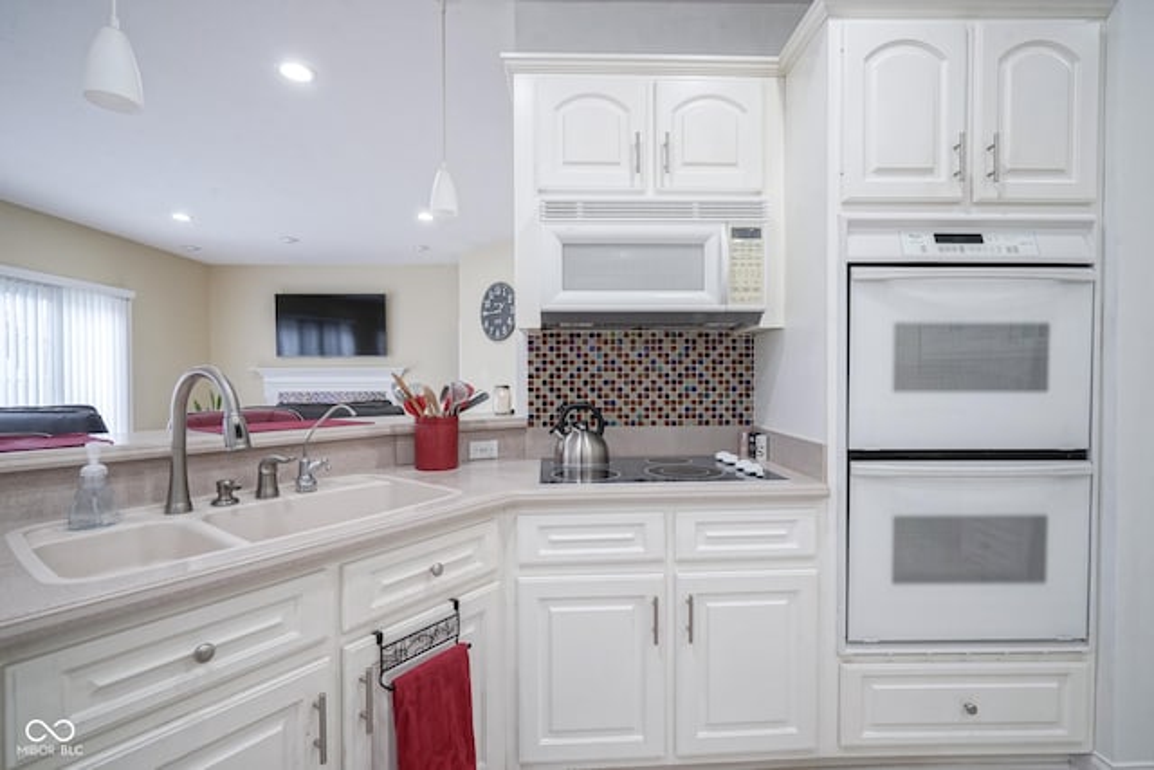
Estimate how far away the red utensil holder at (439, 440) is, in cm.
185.4
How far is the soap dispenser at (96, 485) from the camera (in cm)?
117.0
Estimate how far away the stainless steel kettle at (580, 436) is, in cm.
178.4
